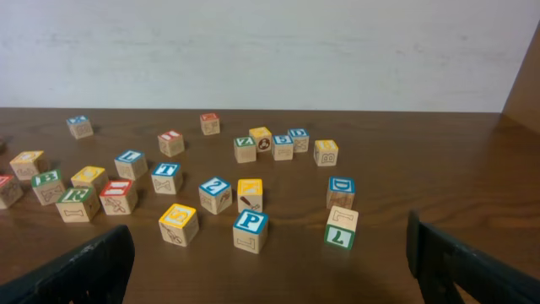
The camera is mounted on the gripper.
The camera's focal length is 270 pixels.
Is the width of the yellow-faced cube at (325, 151) small enough for fingers that open to 2 centimetres? Write 1 for yes and 0 for no. 0
For the patterned cube at (214, 190) to end up at the yellow-faced cube at (325, 151), does it shift right or left? Right
The patterned cube at (214, 190) narrower than 9.4 centimetres? Write 1 for yes and 0 for no. 1
